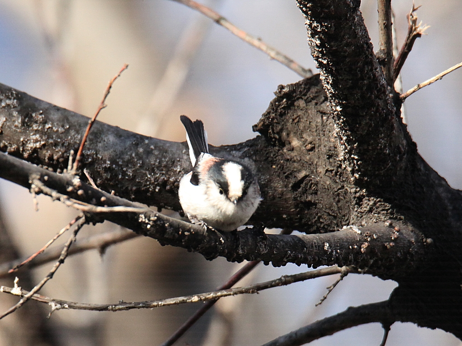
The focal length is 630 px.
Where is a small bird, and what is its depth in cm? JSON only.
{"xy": [215, 185], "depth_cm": 42.3}
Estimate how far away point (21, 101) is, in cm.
41.2
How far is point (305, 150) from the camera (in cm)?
42.9
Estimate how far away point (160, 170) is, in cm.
41.7
